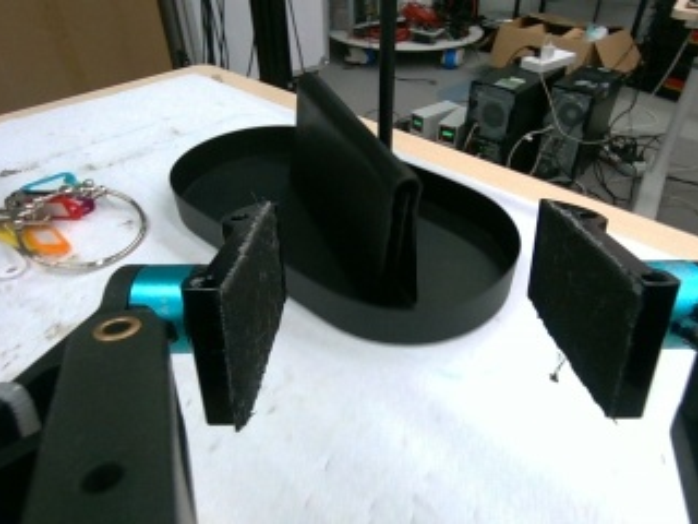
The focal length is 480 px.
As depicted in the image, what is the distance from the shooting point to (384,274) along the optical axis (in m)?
0.272

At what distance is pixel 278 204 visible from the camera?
0.405 meters

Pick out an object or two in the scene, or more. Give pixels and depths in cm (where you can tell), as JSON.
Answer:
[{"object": "keys", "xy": [49, 223], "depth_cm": 37.8}, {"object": "tray", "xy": [454, 295]}]

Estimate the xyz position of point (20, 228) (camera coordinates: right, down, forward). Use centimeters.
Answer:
(-23.8, -2.5, 35.3)

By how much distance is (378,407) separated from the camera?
24.7 centimetres

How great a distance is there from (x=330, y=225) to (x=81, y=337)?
0.278 m

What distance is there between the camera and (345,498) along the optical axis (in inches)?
8.29

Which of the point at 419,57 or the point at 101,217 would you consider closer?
the point at 101,217

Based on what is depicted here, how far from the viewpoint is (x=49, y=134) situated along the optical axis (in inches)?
20.86

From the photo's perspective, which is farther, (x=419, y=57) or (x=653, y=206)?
(x=419, y=57)

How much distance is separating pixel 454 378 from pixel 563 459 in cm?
6.6

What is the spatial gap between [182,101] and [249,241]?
22.74 inches

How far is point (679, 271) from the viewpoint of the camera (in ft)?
0.271

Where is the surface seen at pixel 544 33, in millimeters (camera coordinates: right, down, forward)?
(961, -1123, 2278)

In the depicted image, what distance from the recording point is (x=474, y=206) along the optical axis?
0.358m

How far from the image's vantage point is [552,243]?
103mm

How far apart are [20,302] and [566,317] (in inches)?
13.35

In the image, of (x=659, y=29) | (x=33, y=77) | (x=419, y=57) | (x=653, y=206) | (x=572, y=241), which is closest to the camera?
(x=572, y=241)
